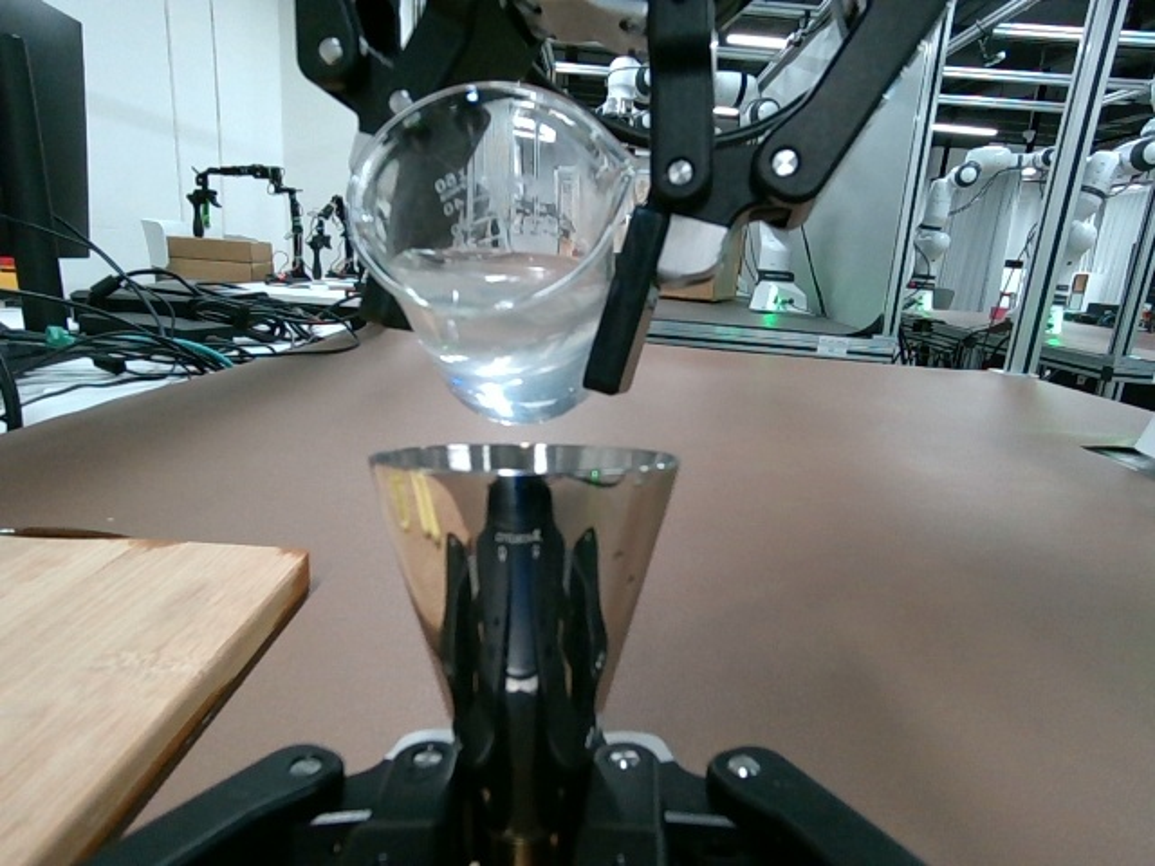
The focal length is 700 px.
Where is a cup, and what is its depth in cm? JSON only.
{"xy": [488, 193], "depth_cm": 19.2}
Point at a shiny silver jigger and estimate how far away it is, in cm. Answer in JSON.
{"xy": [524, 542], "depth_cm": 10.3}
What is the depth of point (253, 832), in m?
0.097
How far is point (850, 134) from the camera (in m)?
0.178
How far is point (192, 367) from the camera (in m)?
0.794
